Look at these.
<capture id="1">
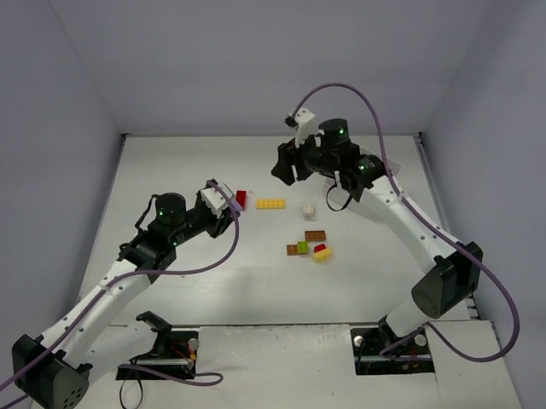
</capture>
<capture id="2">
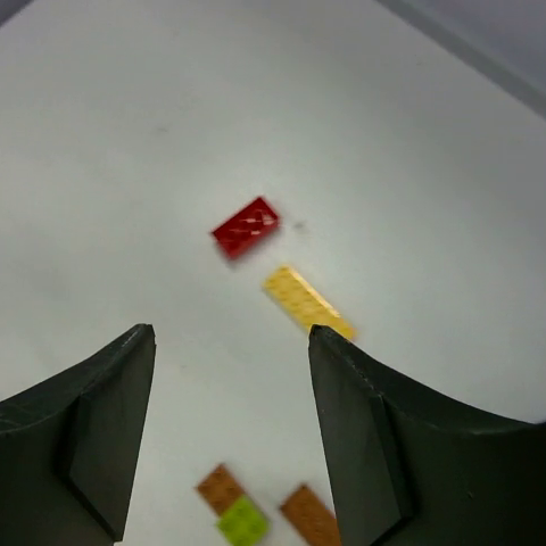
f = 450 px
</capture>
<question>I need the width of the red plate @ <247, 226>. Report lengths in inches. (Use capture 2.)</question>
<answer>~1.4 inches</answer>
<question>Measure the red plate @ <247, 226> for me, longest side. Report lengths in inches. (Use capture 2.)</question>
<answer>~2.6 inches</answer>
